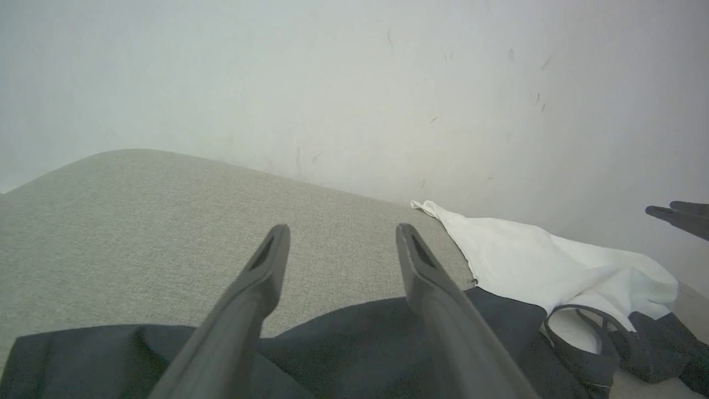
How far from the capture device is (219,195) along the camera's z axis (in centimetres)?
33.4

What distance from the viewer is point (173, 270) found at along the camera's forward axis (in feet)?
0.721

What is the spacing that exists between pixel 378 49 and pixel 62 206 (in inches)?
18.16

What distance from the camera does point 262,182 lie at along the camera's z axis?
40.0 cm

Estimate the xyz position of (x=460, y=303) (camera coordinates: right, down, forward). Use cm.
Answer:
(2.7, 2.8, 6.8)

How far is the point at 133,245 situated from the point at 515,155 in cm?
59.9

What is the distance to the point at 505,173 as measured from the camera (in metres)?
0.543

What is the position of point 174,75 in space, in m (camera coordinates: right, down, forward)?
(-0.328, -0.220, 0.492)

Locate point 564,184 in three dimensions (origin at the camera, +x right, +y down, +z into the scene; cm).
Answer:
(43.7, -1.8, 54.6)

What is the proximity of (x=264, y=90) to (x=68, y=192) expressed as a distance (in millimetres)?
320

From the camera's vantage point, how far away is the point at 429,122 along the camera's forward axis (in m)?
0.504

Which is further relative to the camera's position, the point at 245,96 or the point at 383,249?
the point at 245,96

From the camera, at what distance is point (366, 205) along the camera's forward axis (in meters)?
0.404

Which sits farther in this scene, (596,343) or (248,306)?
(596,343)

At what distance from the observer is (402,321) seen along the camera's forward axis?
0.211 m

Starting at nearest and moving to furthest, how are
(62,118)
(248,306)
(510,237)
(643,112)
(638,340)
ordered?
1. (248,306)
2. (638,340)
3. (510,237)
4. (643,112)
5. (62,118)

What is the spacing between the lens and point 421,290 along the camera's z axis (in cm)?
7.8

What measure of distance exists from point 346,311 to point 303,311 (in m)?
0.034

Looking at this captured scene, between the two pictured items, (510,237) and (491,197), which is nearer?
(510,237)

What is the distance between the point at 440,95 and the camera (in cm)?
47.8

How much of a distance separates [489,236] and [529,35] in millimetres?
331

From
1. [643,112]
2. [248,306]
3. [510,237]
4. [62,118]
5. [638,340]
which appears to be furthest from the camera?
[62,118]

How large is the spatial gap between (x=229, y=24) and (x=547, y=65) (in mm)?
535
